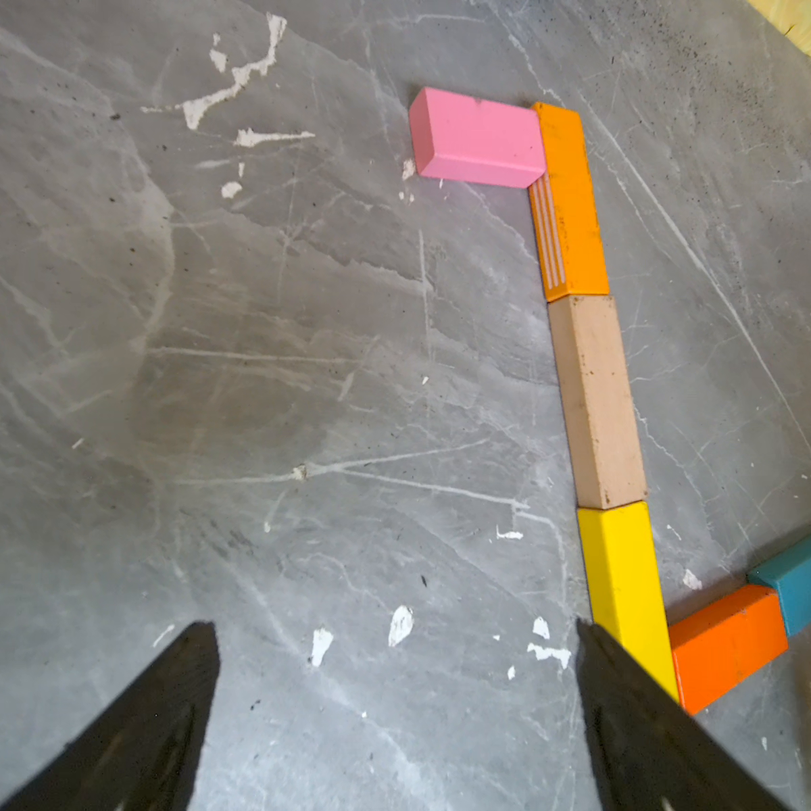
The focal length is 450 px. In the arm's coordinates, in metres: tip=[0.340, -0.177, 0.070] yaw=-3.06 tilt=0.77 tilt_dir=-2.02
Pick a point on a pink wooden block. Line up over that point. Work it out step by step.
Pink wooden block: pixel (476, 139)
Where the gripper would land: (305, 586)
Offset right in the image ≈ 0.063 m
Offset up in the image ≈ 0.162 m
Image right, in the arm's axes = (cos(yaw), sin(yaw)) = (cos(-3.06), sin(-3.06)) = (-0.997, -0.082)
Image up, in the arm's axes = (-sin(yaw), cos(yaw)) = (0.082, -0.997)
Move = offset right × image right + offset up × image up = 0.063 × (-0.997, -0.082) + 0.162 × (0.082, -0.997) = (-0.050, -0.167) m
Goal = tip + move = (0.340, -0.177) + (-0.050, -0.167) = (0.290, -0.344) m
Distance to move = √((-0.050)² + (-0.167)²) = 0.174 m
Lined up already (within 0.02 m)? 0.174 ≥ 0.02, so no
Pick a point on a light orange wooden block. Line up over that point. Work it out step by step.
Light orange wooden block: pixel (588, 359)
Where the gripper would land: (305, 586)
Offset right in the image ≈ 0.122 m
Offset up in the image ≈ 0.080 m
Image right, in the arm's axes = (cos(yaw), sin(yaw)) = (cos(-3.06), sin(-3.06)) = (-0.997, -0.082)
Image up, in the arm's axes = (-sin(yaw), cos(yaw)) = (0.082, -0.997)
Move = offset right × image right + offset up × image up = 0.122 × (-0.997, -0.082) + 0.080 × (0.082, -0.997) = (-0.115, -0.090) m
Goal = tip + move = (0.340, -0.177) + (-0.115, -0.090) = (0.225, -0.267) m
Distance to move = √((-0.115)² + (-0.090)²) = 0.146 m
Lined up already (within 0.02 m)? 0.146 ≥ 0.02, so no
